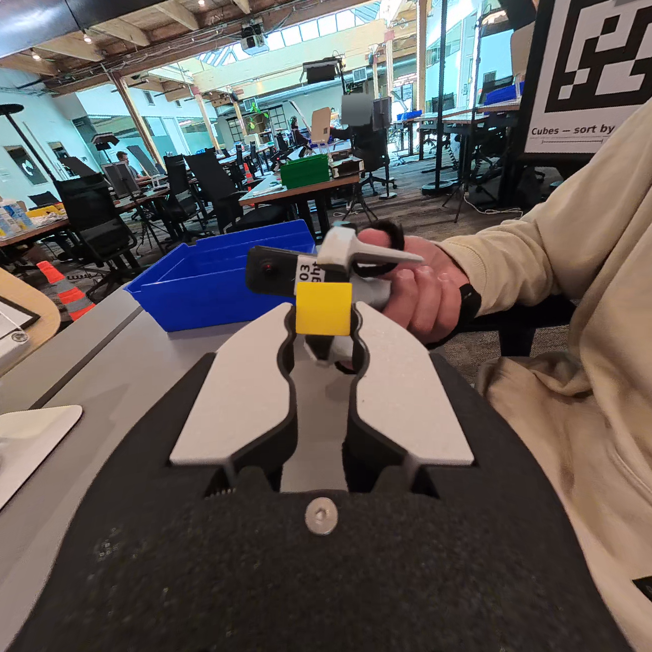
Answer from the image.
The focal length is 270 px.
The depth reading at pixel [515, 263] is 0.3 m.
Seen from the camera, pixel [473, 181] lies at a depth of 3.2 m.
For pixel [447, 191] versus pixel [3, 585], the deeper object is pixel [447, 191].
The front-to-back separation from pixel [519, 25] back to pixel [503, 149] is 1.1 m.
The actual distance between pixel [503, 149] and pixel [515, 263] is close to 3.4 m.
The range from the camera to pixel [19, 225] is 2.0 m.
